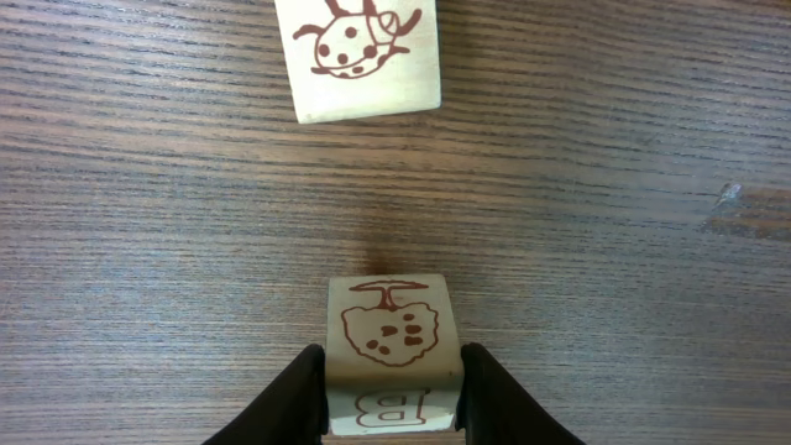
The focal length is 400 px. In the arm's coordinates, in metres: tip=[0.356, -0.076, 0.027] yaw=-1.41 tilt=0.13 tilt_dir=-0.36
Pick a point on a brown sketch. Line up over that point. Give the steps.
Brown sketch: pixel (391, 329)
Spot straight below the gripper: (392, 365)
Gap right in the picture ≈ -0.001 m
Gap up in the picture ≈ 0.009 m
Picture right, in the arm's axes = (cos(yaw), sin(yaw)) = (cos(-1.41), sin(-1.41)) = (0.160, -0.987)
Picture up, in the arm's axes = (-sin(yaw), cos(yaw)) = (0.987, 0.160)
Move = gap right × picture right + gap up × picture up = -0.001 × (0.160, -0.987) + 0.009 × (0.987, 0.160) = (0.009, 0.002) m
Goal = tip + move = (0.356, -0.076) + (0.009, 0.002) = (0.365, -0.074) m
Length of the move = √(0.009² + 0.002²) = 0.009 m
Lined up to begin with (within 0.02 m)? 0.009 < 0.02, so yes
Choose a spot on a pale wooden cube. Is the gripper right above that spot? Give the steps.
Pale wooden cube: pixel (361, 43)
Spot straight below the gripper: (392, 365)
Gap right in the picture ≈ -0.007 m
Gap up in the picture ≈ 0.070 m
Picture right, in the arm's axes = (cos(yaw), sin(yaw)) = (cos(-1.41), sin(-1.41)) = (0.160, -0.987)
Picture up, in the arm's axes = (-sin(yaw), cos(yaw)) = (0.987, 0.160)
Move = gap right × picture right + gap up × picture up = -0.007 × (0.160, -0.987) + 0.070 × (0.987, 0.160) = (0.068, 0.018) m
Goal = tip + move = (0.356, -0.076) + (0.068, 0.018) = (0.424, -0.058) m
Length of the move = √(0.068² + 0.018²) = 0.070 m
Lined up (within 0.02 m)? 0.070 ≥ 0.02, so no
